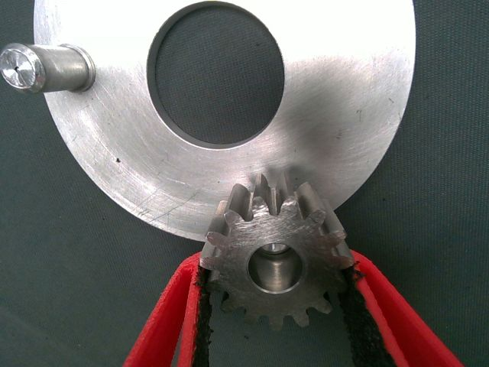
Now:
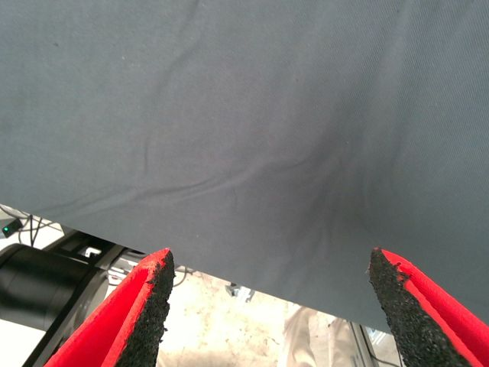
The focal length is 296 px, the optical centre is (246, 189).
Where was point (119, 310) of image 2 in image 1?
on the gripper
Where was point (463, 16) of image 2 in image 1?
out of view
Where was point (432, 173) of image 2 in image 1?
out of view
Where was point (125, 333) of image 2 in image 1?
on the gripper
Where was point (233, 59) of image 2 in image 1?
out of view
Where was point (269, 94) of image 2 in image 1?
out of view
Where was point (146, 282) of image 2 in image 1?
on the gripper
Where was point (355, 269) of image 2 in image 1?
out of view
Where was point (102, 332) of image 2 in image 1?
on the gripper
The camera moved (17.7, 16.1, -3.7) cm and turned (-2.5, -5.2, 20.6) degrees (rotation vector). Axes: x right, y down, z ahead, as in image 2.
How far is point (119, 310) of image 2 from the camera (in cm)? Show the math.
Same point in image 1: it moves with the camera, so can't triangulate
Estimated depth ≈ 7.1 cm
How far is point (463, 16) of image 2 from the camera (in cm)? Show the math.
Same point in image 1: out of view, so can't triangulate
Estimated depth ≈ 18.4 cm
